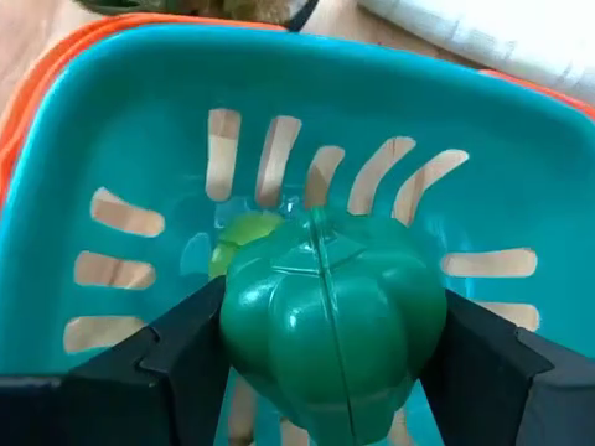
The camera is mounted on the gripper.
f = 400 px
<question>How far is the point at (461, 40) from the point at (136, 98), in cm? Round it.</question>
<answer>21 cm</answer>
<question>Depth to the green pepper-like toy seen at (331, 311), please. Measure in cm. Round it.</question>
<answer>7 cm</answer>
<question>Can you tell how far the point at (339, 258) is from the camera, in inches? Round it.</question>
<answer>3 in</answer>
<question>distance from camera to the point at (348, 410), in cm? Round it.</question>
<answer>7 cm</answer>
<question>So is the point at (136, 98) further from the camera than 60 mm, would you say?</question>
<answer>yes</answer>
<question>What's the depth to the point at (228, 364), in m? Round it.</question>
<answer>0.09 m</answer>
